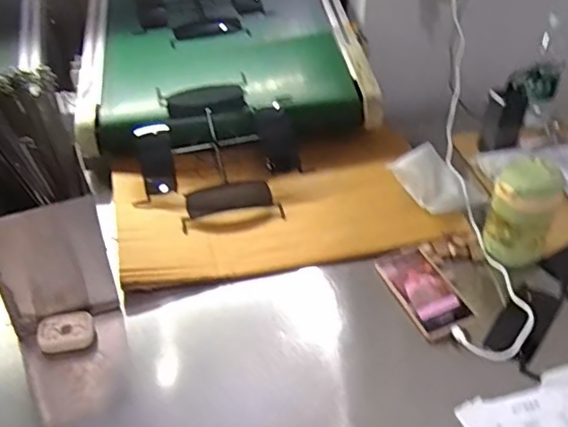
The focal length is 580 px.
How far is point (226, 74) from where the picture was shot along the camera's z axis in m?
1.437

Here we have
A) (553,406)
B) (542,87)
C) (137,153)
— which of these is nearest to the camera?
(553,406)

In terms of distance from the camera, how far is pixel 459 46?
119.8 cm

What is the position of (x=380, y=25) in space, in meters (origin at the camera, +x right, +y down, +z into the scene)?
(0.216, -0.424, 1.323)

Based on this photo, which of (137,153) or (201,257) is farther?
(137,153)

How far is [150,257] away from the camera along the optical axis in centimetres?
89.9

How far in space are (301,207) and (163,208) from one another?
240 millimetres

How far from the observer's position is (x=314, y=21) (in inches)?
57.98

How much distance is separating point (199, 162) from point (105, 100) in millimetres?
243

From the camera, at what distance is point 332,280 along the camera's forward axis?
5.312ft

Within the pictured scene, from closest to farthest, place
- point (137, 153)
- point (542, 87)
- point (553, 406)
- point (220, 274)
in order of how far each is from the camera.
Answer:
1. point (553, 406)
2. point (220, 274)
3. point (137, 153)
4. point (542, 87)

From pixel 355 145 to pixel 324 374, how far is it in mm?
779

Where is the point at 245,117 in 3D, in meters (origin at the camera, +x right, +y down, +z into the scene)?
(-0.072, -0.179, 1.079)

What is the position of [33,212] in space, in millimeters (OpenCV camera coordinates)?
(-318, -1, 708)

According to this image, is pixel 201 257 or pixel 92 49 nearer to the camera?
pixel 201 257

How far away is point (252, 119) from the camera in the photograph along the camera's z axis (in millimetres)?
1076

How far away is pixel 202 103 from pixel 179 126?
0.060 metres

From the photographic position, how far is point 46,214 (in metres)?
0.717

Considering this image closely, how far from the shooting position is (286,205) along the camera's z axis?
101.1 centimetres

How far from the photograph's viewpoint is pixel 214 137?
106.3 cm

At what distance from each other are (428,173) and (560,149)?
327 millimetres

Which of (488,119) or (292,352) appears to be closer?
(488,119)

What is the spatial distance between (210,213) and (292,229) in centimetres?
14.5
